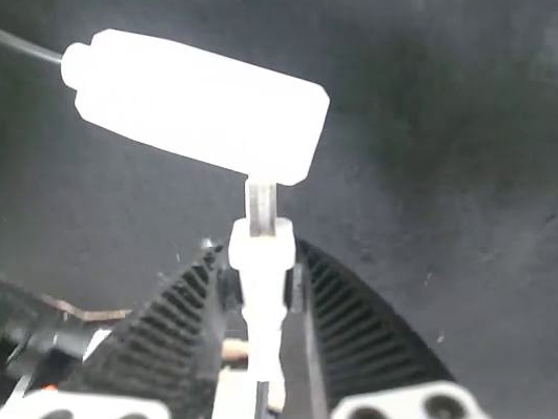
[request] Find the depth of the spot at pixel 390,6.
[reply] 11.2 centimeters
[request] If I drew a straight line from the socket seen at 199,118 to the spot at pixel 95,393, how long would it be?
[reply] 5.4 centimeters
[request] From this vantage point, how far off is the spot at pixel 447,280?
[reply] 18.1 centimeters
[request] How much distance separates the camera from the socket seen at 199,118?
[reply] 9.8 centimeters
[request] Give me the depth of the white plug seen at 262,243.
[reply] 11.8 centimeters
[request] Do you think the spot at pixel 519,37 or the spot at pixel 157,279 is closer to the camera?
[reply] the spot at pixel 519,37
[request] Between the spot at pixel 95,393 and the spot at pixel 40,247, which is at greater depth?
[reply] the spot at pixel 40,247
